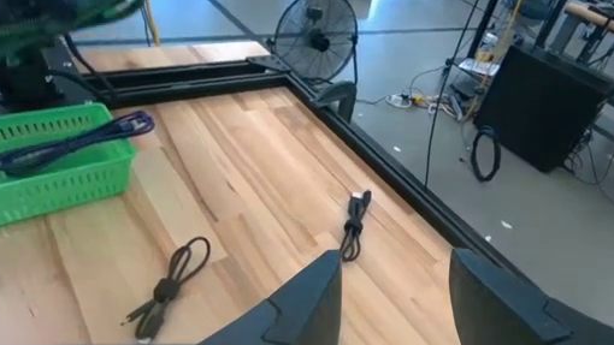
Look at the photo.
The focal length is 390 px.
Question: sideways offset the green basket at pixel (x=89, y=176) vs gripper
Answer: 11.3in left

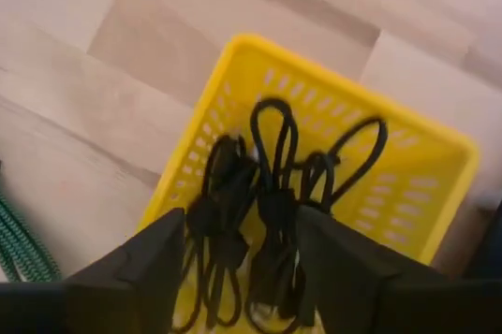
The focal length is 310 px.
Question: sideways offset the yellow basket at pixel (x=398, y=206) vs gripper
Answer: 3.2in right

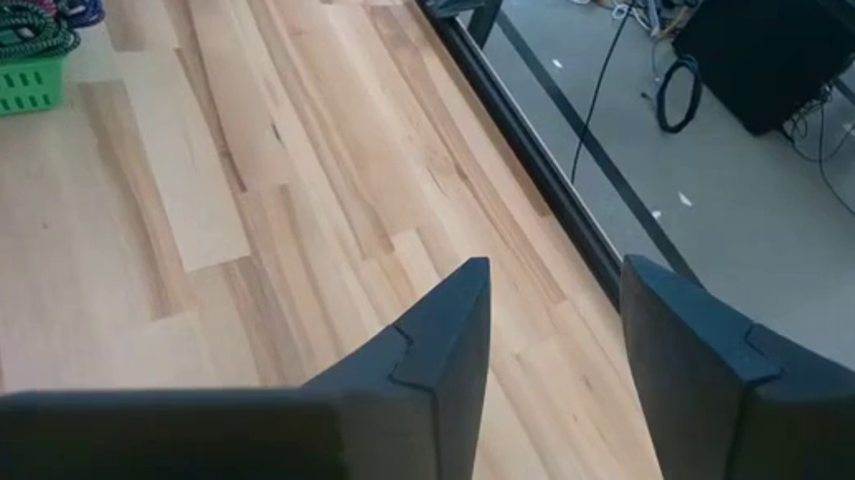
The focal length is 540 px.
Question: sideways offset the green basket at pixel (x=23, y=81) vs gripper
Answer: 12.5in left

